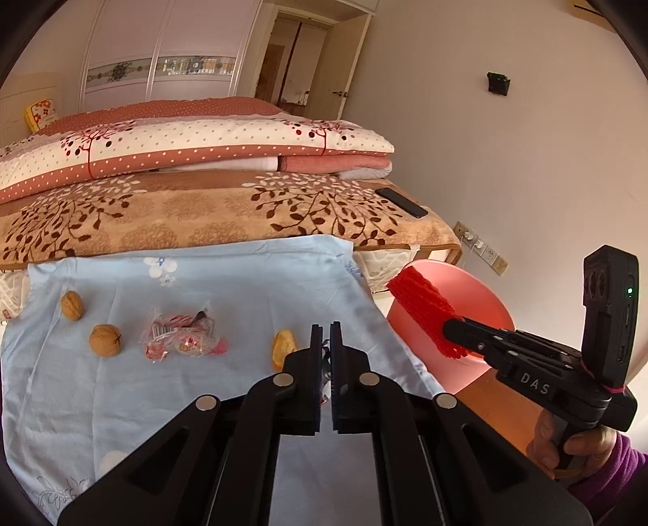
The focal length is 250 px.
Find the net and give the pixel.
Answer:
[421,311]

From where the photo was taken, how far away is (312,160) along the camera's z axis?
62.7 cm

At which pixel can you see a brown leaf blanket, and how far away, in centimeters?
(203, 206), 41.1 centimeters

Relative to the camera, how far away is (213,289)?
287mm

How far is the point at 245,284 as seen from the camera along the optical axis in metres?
0.31

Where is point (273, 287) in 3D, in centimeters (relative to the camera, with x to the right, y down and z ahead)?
(-6.7, 2.7, 31.8)

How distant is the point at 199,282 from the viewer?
0.29m

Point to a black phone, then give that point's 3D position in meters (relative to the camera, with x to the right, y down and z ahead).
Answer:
[400, 202], at (0.208, -0.179, 0.650)

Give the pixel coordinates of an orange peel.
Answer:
(282, 348)

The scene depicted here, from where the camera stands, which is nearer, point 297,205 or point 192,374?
point 192,374

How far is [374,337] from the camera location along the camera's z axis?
29.0cm

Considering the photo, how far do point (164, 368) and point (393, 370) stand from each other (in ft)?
0.79

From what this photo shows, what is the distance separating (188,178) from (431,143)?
1.58 m

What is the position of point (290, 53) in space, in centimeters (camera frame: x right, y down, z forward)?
(-46.2, -288.3, 242.4)

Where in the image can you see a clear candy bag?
(180, 338)

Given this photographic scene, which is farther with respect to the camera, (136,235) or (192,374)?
(136,235)

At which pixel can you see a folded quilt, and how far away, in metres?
(195,146), 0.459 metres

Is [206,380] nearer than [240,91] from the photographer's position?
Yes

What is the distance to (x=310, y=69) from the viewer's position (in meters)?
2.67

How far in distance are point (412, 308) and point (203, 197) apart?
423 millimetres

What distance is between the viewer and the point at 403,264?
636mm

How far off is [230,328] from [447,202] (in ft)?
5.10

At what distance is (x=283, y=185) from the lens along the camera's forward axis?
21.29 inches
